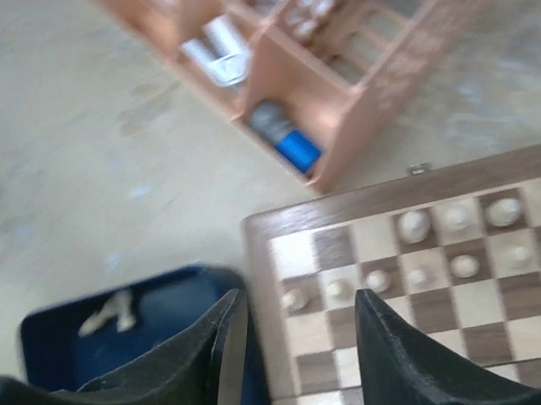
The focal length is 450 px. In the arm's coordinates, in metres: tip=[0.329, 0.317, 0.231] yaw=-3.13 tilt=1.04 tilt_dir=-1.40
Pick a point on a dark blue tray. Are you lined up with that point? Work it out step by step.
Dark blue tray: pixel (68, 358)
Spot straight below the gripper: (374, 302)
Offset right in the image: about -0.279 m
Offset up in the image: about -0.052 m
Image right, in the arm's axes = (cos(yaw), sin(yaw)) = (cos(-3.13), sin(-3.13)) = (-1.000, -0.012)
Image up, in the arm's axes = (-sin(yaw), cos(yaw)) = (0.012, -1.000)
Move = offset right * image right + offset up * image up = -0.279 * (-1.000, -0.012) + (-0.052) * (0.012, -1.000) = (0.278, 0.055) m
Goal = tip + move = (0.329, 0.317) + (0.278, 0.055) = (0.607, 0.372) m
Distance to move = sqrt(0.278^2 + 0.055^2) = 0.283 m
Lined up (within 0.02 m)? 0.283 >= 0.02, so no
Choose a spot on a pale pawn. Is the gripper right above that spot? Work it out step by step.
Pale pawn: pixel (503, 211)
Spot straight below the gripper: (374, 302)
Offset right in the image: about 0.094 m
Offset up in the image: about 0.062 m
Image right, in the arm's axes = (cos(yaw), sin(yaw)) = (cos(-3.13), sin(-3.13)) = (-1.000, -0.012)
Image up, in the arm's axes = (-sin(yaw), cos(yaw)) = (0.012, -1.000)
Move = offset right * image right + offset up * image up = 0.094 * (-1.000, -0.012) + 0.062 * (0.012, -1.000) = (-0.093, -0.063) m
Goal = tip + move = (0.329, 0.317) + (-0.093, -0.063) = (0.236, 0.254) m
Distance to move = sqrt((-0.093)^2 + (-0.063)^2) = 0.112 m
Lined up (within 0.02 m)? 0.112 >= 0.02, so no
